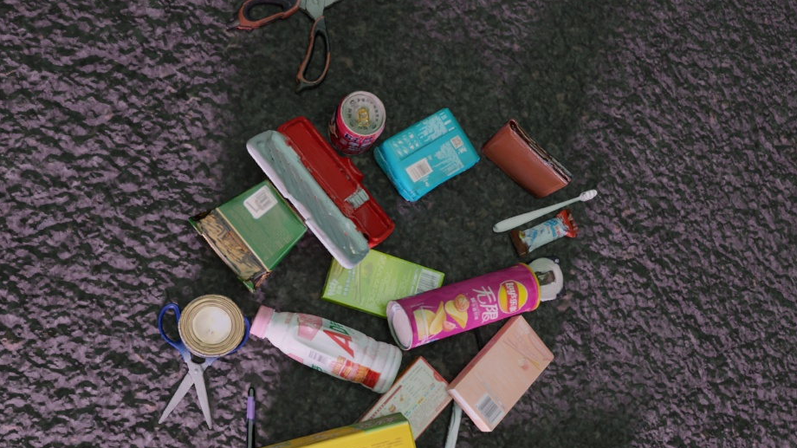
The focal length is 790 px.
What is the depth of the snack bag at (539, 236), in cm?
118.7
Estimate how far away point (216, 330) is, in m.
0.934
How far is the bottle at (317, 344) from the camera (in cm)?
105.4
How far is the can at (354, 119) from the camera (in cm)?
107.1
